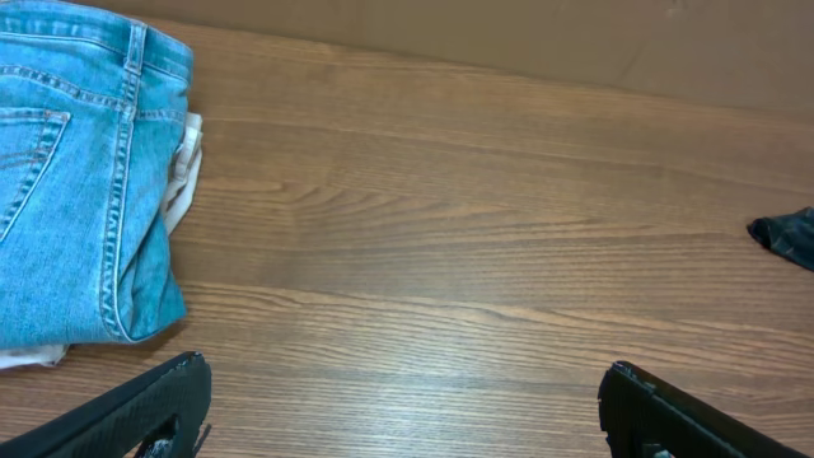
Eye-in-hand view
wrist-cam gripper alignment to the light-blue fabric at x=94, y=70:
0.26 m left, 0.04 m up
the light-blue fabric along-axis offset from the jaw tips:
0.30 m
